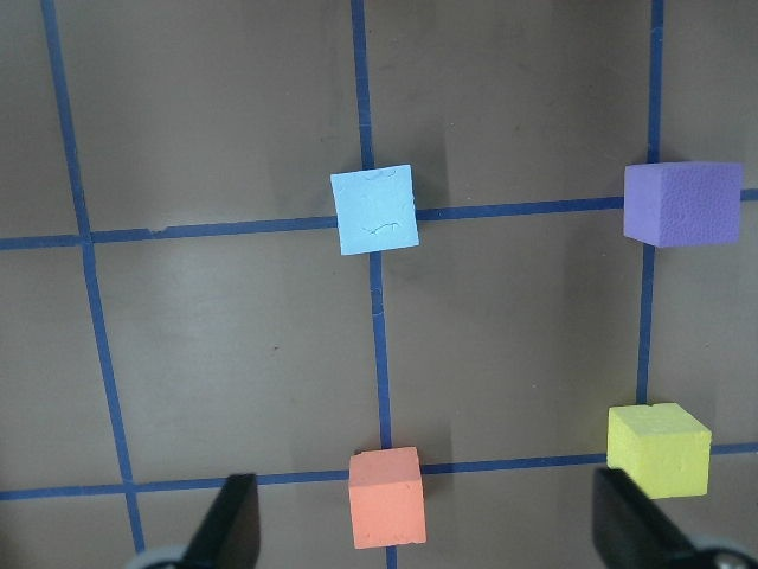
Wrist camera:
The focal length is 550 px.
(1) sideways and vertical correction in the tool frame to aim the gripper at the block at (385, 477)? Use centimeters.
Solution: Left 1.1 centimeters, then down 13.4 centimeters
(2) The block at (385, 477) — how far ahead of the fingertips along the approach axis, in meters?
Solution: 0.290 meters
